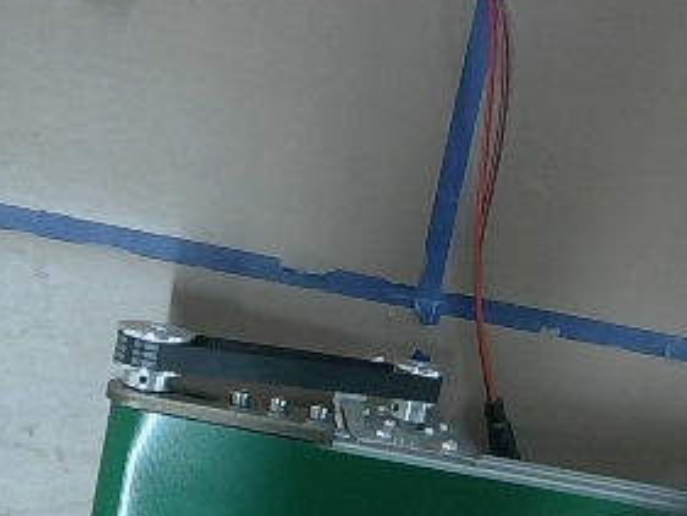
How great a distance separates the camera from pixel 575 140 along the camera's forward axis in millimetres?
467

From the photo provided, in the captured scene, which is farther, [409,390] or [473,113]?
[473,113]

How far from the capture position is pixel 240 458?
0.40 meters

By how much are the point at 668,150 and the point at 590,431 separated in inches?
4.76

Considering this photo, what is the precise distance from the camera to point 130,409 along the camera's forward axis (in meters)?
0.39

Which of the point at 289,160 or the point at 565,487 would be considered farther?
the point at 289,160

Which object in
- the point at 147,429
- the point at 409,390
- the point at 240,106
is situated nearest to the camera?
the point at 147,429

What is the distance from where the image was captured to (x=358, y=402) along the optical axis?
429 millimetres

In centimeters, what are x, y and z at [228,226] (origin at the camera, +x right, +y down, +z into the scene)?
(-4.7, -1.3, 46.1)

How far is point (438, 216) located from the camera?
0.47 meters

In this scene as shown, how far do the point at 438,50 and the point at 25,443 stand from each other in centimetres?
23.3

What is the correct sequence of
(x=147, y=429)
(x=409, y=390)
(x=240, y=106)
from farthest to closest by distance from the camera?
1. (x=240, y=106)
2. (x=409, y=390)
3. (x=147, y=429)

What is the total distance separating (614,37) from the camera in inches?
18.27

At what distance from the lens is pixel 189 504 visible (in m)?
0.40

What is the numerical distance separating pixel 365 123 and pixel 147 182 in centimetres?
9.1

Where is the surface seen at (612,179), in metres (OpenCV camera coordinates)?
(0.110, -0.032, 0.470)

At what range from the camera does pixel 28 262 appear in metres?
0.46

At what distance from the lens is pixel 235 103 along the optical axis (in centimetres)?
45.6

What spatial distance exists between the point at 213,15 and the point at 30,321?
14.4 cm

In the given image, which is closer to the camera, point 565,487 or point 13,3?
point 565,487

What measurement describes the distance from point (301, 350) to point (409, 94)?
0.12 m

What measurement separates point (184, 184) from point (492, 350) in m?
0.14

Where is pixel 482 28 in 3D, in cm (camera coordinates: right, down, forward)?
(5.6, -9.2, 46.0)
